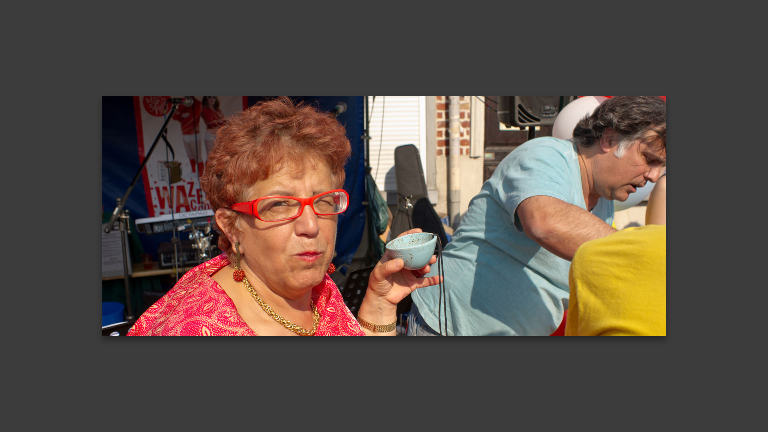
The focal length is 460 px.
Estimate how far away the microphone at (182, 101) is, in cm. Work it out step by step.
Edges: (167, 102), (194, 101)
True size across the view ≈ 19.4 cm
Size in the image = √((194 - 167)² + (102 - 101)²) = 27 px
Distance from the camera = focal length × true size / size in the image = 460 × 19.4 / 27 = 330.5 cm
